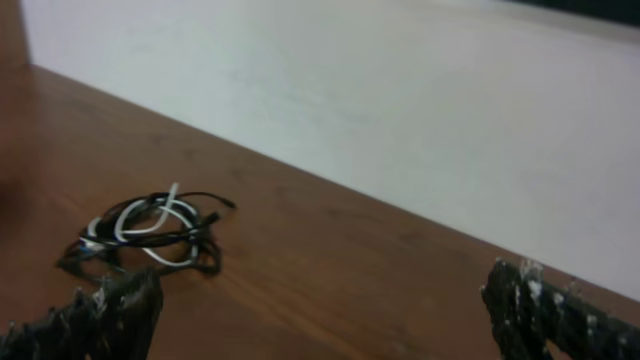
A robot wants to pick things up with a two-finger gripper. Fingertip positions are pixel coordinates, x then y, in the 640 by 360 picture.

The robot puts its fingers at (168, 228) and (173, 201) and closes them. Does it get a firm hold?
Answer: Yes

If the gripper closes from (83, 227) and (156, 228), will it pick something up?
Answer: Yes

